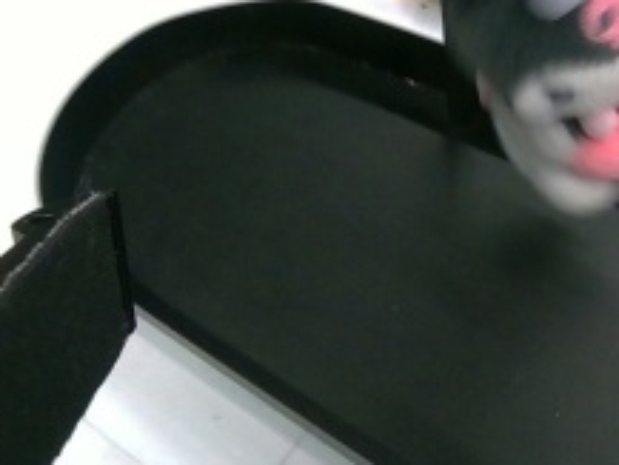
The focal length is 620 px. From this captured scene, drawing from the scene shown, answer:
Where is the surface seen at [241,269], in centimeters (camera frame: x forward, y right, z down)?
(24.8, -2.6, 1.4)

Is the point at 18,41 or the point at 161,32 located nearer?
the point at 161,32

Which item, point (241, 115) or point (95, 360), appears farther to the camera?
point (241, 115)

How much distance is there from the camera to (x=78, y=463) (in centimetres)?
22.0

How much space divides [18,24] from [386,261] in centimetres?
26.5

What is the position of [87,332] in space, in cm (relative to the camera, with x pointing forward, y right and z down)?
(8.3, -2.8, 1.3)

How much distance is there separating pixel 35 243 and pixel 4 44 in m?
0.33

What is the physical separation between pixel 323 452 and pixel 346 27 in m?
0.18

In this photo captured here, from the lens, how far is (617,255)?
0.22 m

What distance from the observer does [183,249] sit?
0.26 meters

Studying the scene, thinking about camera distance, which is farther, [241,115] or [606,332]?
[241,115]

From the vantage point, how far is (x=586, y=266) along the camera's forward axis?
0.730ft

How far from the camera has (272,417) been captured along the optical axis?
216 mm

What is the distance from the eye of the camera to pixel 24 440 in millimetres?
71

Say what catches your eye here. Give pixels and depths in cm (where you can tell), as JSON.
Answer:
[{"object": "tray", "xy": [352, 261], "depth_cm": 24.1}, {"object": "toy", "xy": [577, 18]}]

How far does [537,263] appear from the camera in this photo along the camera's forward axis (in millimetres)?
226

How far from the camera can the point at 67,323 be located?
0.08 m

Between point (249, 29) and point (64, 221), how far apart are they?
0.24 metres
